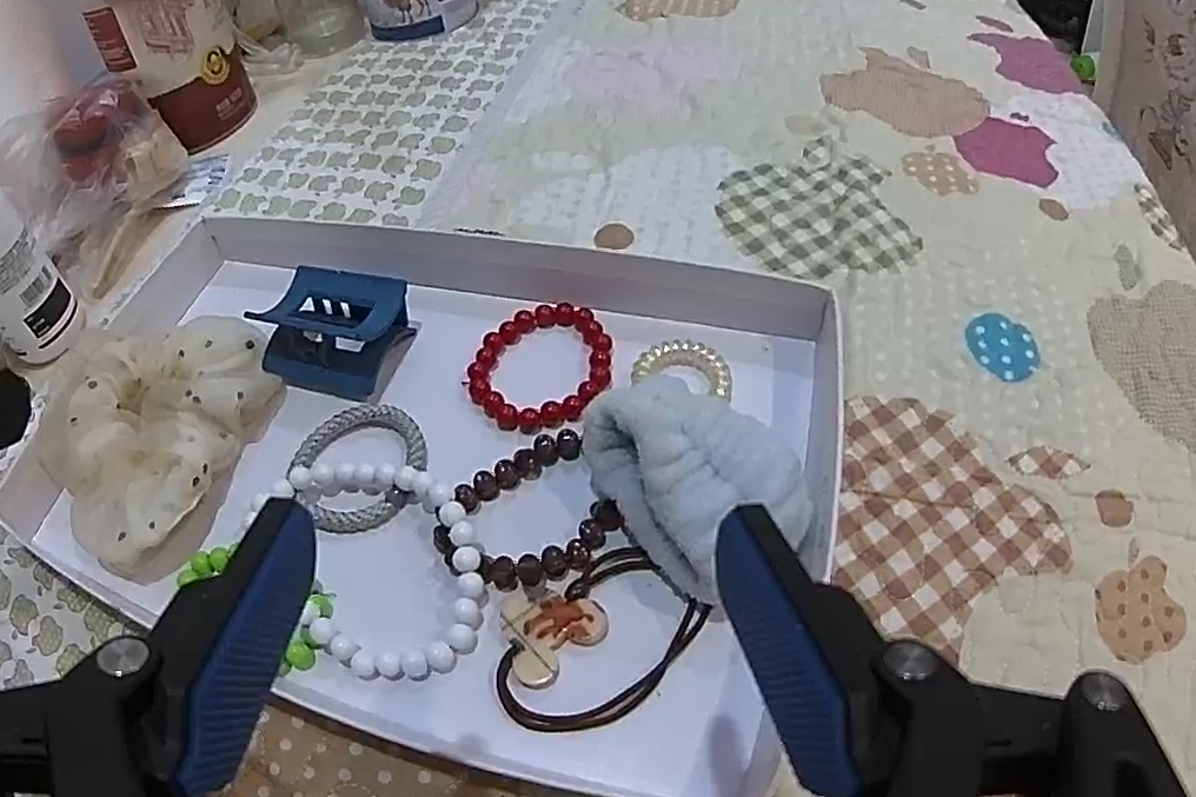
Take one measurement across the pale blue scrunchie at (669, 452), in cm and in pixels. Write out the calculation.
True size ~ 5.7 cm
Edge pixels: (629, 529), (758, 423)
Size in pixels = sqrt((758 - 629)**2 + (529 - 423)**2) = 167 px
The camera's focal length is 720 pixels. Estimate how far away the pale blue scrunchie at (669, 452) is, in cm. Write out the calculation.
Distance = focal length * true size / size in pixels = 720 * 5.7 / 167 = 24.6 cm
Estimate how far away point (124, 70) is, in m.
0.467
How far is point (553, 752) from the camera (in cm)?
20.4
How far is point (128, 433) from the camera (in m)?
0.287
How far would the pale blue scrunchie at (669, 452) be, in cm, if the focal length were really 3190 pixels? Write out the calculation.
Distance = focal length * true size / size in pixels = 3190 * 5.7 / 167 = 108.9 cm
